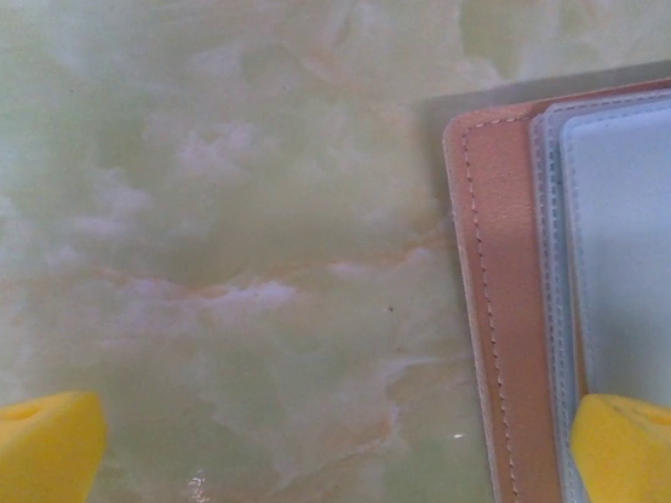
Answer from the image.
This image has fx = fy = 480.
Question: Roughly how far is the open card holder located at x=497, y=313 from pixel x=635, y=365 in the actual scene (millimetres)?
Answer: 30

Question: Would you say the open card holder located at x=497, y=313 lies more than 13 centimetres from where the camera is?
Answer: no

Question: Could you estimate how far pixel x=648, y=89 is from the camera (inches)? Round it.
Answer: 4

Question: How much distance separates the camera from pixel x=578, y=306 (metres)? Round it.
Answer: 0.10

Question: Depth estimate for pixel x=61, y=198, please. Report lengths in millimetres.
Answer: 97

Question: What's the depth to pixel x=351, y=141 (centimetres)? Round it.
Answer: 10

